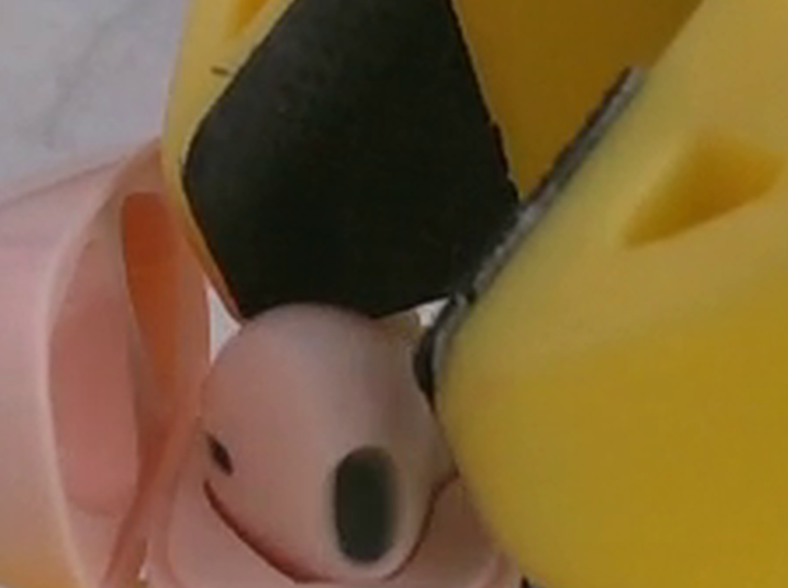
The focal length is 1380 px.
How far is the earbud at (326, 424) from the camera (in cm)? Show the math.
Physical span ≈ 1.3 cm
Edges: (307, 579), (340, 312)
Apparent span = sqrt((340 - 307)^2 + (579 - 312)^2) = 269 px
Distance = focal length * physical span / apparent span = 1380 * 1.3 / 269 = 6.7 cm
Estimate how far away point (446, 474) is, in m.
0.071
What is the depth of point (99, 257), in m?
0.077
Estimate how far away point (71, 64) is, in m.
0.561
